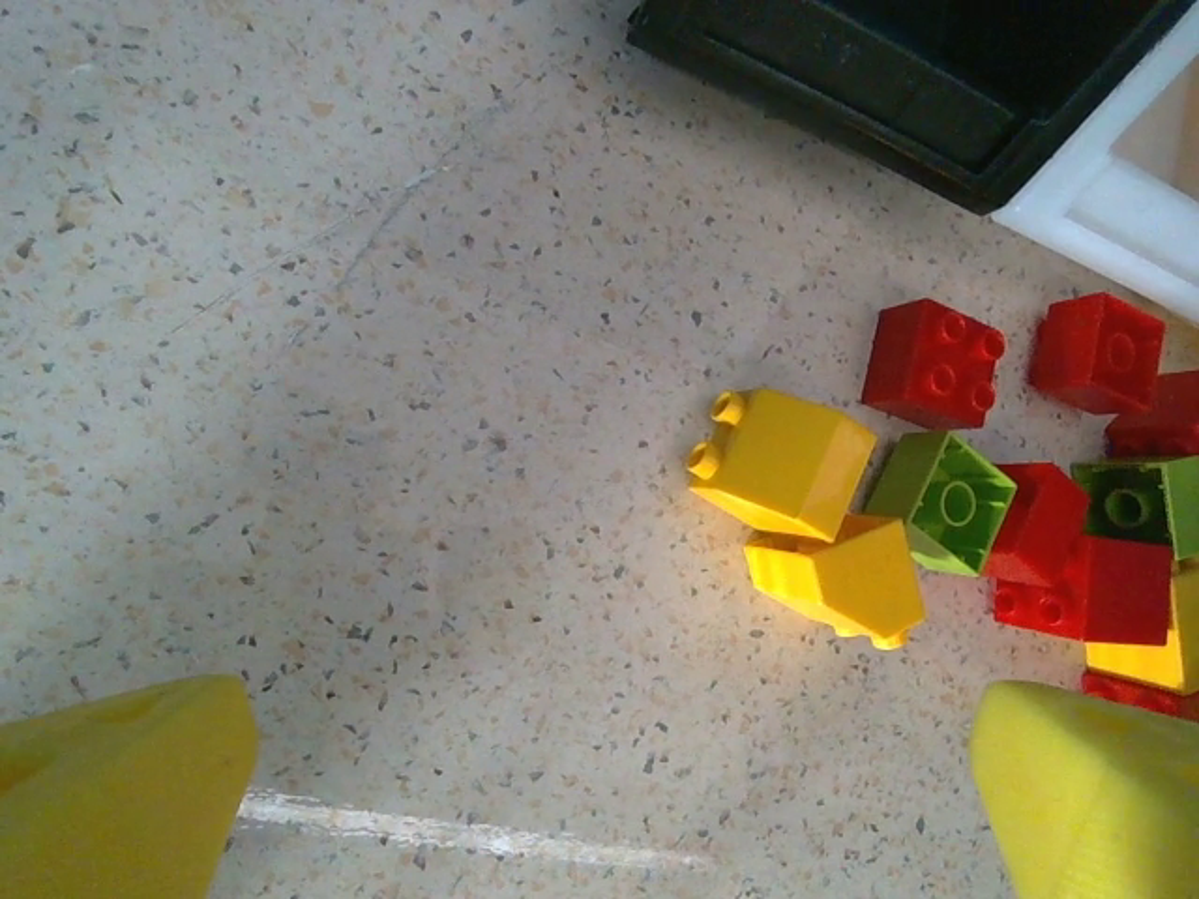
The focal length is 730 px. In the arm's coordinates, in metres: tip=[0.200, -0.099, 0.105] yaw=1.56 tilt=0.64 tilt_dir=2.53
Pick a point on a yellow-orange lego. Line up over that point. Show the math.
Yellow-orange lego: pixel (1168, 665)
Going straight down, the gripper lands at: (462, 601)
Error right in the picture ≈ 0.222 m
Error up in the picture ≈ -0.029 m
Picture right, in the arm's axes = (cos(yaw), sin(yaw)) = (cos(1.56), sin(1.56)) = (0.011, 1.000)
Picture up, in the arm's axes = (-sin(yaw), cos(yaw)) = (-1.000, 0.011)
Move = error right × picture right + error up × picture up = 0.222 × (0.011, 1.000) + (-0.029) × (-1.000, 0.011) = (0.031, 0.222) m
New position = tip + move = (0.200, -0.099) + (0.031, 0.222) = (0.231, 0.123) m
Length of the move = √(0.031² + 0.222²) = 0.224 m
Lined up to begin with (within 0.02 m)? 0.224 ≥ 0.02, so no
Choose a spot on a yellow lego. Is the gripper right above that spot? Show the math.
Yellow lego: pixel (780, 463)
Going straight down, the gripper lands at: (462, 601)
Error right in the picture ≈ 0.077 m
Error up in the picture ≈ 0.035 m
Picture right, in the arm's axes = (cos(yaw), sin(yaw)) = (cos(1.56), sin(1.56)) = (0.011, 1.000)
Picture up, in the arm's axes = (-sin(yaw), cos(yaw)) = (-1.000, 0.011)
Move = error right × picture right + error up × picture up = 0.077 × (0.011, 1.000) + 0.035 × (-1.000, 0.011) = (-0.034, 0.077) m
New position = tip + move = (0.200, -0.099) + (-0.034, 0.077) = (0.166, -0.022) m
Length of the move = √((-0.034)² + 0.077²) = 0.084 m
Lined up (within 0.02 m)? 0.084 ≥ 0.02, so no
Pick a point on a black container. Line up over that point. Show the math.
Black container: pixel (956, 92)
Going straight down, the gripper lands at: (462, 601)
Error right in the picture ≈ 0.119 m
Error up in the picture ≈ 0.131 m
Picture right, in the arm's axes = (cos(yaw), sin(yaw)) = (cos(1.56), sin(1.56)) = (0.011, 1.000)
Picture up, in the arm's axes = (-sin(yaw), cos(yaw)) = (-1.000, 0.011)
Move = error right × picture right + error up × picture up = 0.119 × (0.011, 1.000) + 0.131 × (-1.000, 0.011) = (-0.130, 0.120) m
New position = tip + move = (0.200, -0.099) + (-0.130, 0.120) = (0.070, 0.021) m
Length of the move = √((-0.130)² + 0.120²) = 0.177 m
Lined up to begin with (within 0.02 m)? 0.177 ≥ 0.02, so no
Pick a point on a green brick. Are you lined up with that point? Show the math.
Green brick: pixel (950, 497)
Going straight down, the gripper lands at: (462, 601)
Error right in the picture ≈ 0.142 m
Error up in the picture ≈ 0.026 m
Picture right, in the arm's axes = (cos(yaw), sin(yaw)) = (cos(1.56), sin(1.56)) = (0.011, 1.000)
Picture up, in the arm's axes = (-sin(yaw), cos(yaw)) = (-1.000, 0.011)
Move = error right × picture right + error up × picture up = 0.142 × (0.011, 1.000) + 0.026 × (-1.000, 0.011) = (-0.024, 0.142) m
New position = tip + move = (0.200, -0.099) + (-0.024, 0.142) = (0.176, 0.043) m
Length of the move = √((-0.024)² + 0.142²) = 0.144 m
Lined up (within 0.02 m)? 0.144 ≥ 0.02, so no
